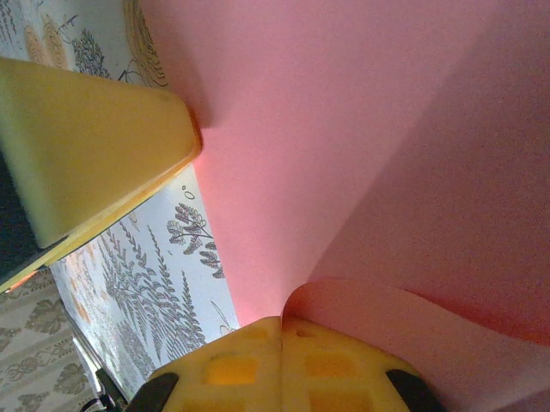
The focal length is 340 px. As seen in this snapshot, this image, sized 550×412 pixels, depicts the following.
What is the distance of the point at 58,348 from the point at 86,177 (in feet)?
2.326

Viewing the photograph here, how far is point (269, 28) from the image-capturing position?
0.065 metres

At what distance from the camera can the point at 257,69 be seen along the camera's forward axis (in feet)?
0.232

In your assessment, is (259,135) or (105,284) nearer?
(259,135)

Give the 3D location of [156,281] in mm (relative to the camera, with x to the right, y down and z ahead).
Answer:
(-59, 37, 162)

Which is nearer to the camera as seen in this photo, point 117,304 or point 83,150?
point 83,150

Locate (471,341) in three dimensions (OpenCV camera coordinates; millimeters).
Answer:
(32, 23, 55)

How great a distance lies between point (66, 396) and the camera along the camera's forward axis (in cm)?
63.1

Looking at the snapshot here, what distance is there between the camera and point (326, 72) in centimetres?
5.9

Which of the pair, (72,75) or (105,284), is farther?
(105,284)

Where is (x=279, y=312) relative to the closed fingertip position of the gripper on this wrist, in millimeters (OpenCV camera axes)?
(-1, -6, 1)

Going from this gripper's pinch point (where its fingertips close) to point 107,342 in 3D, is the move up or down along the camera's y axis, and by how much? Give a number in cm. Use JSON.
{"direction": "down", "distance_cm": 10.2}

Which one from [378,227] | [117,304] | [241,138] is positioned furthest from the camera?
[117,304]

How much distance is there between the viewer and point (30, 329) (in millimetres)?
573

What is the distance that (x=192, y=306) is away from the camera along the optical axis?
0.139 meters

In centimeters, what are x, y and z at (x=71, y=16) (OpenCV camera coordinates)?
(-8.3, -7.6, 13.4)

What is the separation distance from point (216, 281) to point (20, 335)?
2.109 ft

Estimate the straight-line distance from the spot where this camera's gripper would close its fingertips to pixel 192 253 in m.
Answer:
0.047

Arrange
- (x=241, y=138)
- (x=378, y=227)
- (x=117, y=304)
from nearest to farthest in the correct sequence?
1. (x=378, y=227)
2. (x=241, y=138)
3. (x=117, y=304)

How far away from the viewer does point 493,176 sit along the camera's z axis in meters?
0.045

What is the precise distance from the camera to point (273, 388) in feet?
0.190

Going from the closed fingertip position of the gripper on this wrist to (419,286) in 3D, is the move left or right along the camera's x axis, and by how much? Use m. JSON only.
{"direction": "right", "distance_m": 0.024}

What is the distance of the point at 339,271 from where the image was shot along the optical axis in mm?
72

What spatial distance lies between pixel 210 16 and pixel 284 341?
0.075 meters

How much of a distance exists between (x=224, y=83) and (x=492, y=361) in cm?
7.7

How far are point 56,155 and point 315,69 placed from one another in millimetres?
49
